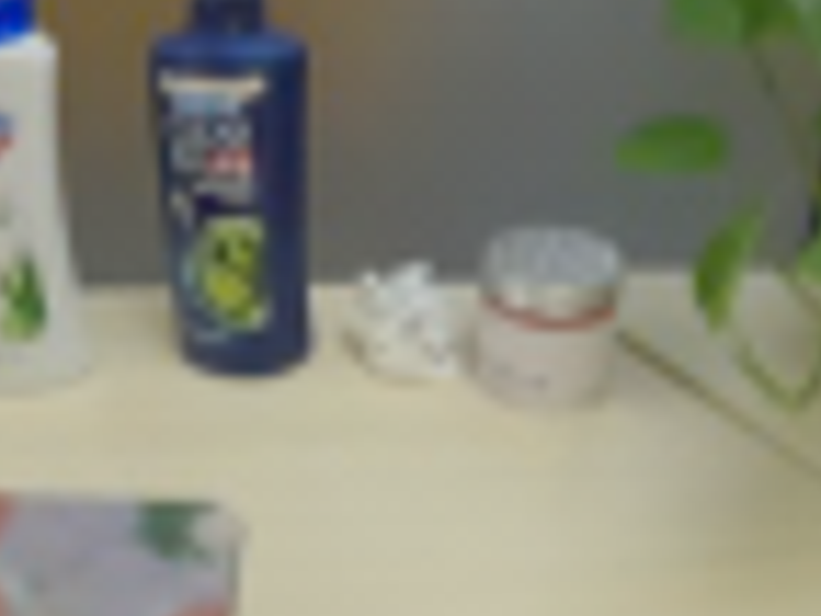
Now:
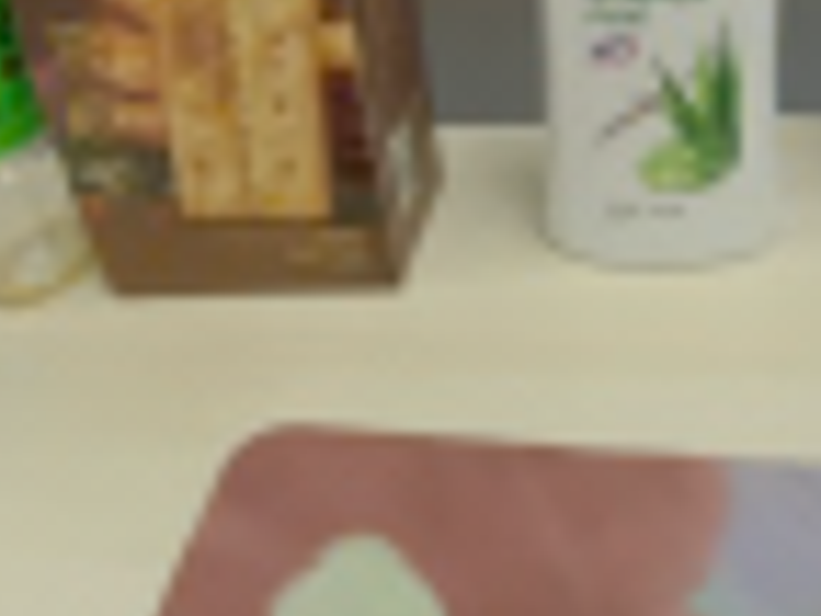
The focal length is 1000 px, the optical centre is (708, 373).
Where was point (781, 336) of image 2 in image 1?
[70, 429]
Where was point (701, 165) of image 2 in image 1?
[26, 325]
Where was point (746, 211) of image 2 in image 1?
[63, 353]
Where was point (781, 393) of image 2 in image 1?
[58, 460]
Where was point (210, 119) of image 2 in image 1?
out of view
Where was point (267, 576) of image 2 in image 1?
out of view
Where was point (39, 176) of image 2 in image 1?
out of view
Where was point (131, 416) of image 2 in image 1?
out of view
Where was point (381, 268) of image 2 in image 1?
out of view
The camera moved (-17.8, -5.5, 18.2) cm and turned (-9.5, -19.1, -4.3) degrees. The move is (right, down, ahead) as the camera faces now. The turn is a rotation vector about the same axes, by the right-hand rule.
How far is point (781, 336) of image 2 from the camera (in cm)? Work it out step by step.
Match in image 1: (70, 429)
Lens distortion: too large to triangulate
Estimated depth ≈ 30.6 cm
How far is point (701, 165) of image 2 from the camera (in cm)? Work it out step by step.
Match in image 1: (26, 325)
Lens distortion: too large to triangulate
Estimated depth ≈ 30.3 cm
